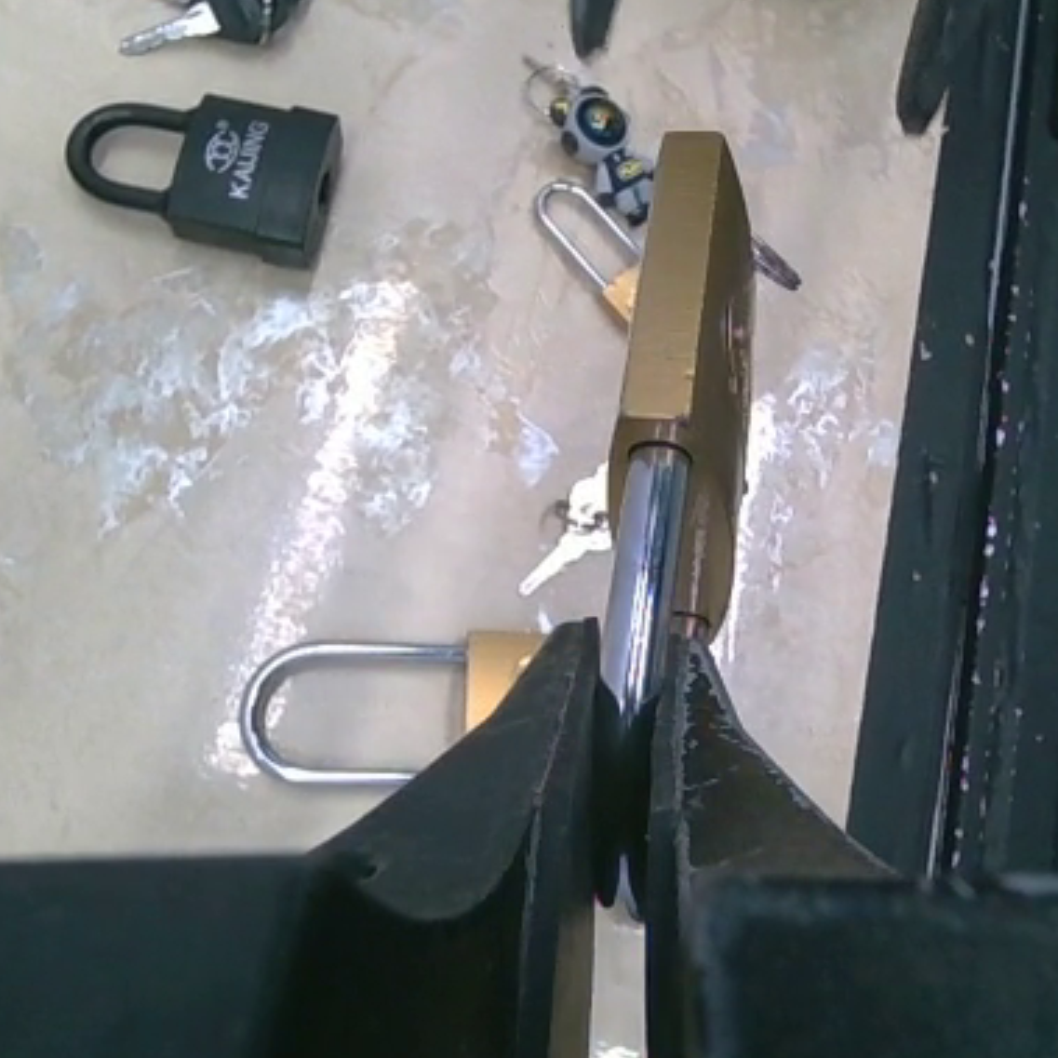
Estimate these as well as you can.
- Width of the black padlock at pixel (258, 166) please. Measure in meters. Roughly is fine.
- It's about 0.05 m across.
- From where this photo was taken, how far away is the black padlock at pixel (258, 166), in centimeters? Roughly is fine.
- It's 38 cm away.
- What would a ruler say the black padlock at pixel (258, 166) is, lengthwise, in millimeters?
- That's around 92 mm.
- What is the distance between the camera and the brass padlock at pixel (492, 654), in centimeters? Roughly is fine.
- 36 cm.
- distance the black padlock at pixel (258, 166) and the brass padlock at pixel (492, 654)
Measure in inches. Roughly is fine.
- Just about 7 in.
